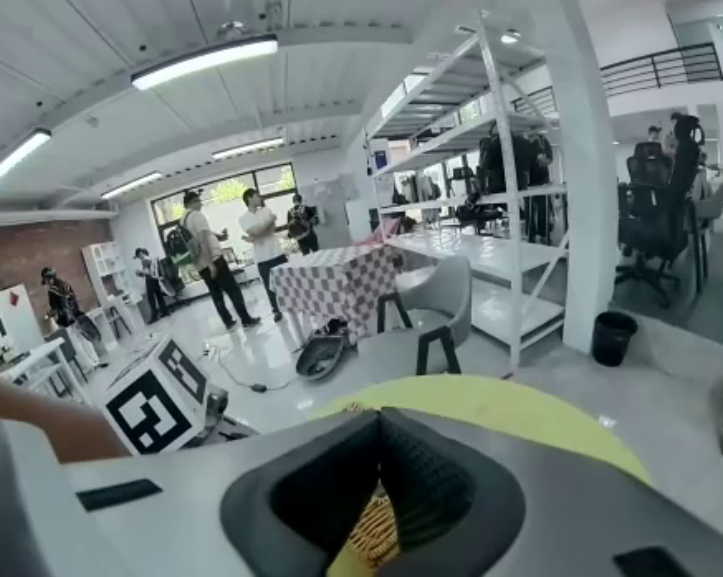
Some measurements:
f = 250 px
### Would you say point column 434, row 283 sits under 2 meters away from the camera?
yes

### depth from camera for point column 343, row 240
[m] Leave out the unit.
5.52

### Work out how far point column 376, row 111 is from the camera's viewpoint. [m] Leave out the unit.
3.51

